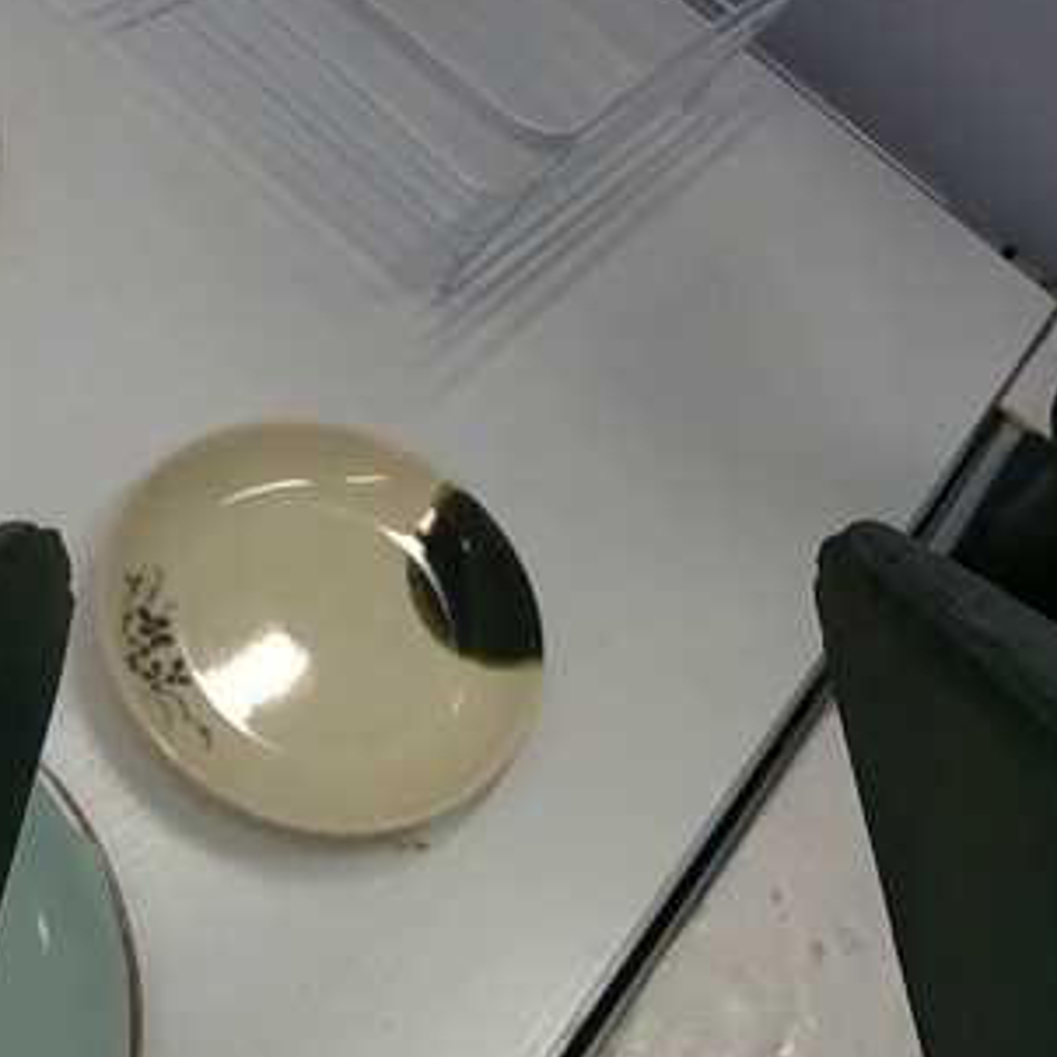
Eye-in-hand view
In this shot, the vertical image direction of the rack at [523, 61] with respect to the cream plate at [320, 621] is up.
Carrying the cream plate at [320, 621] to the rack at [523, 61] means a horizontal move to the right in the frame.
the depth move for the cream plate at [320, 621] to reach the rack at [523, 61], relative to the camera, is farther
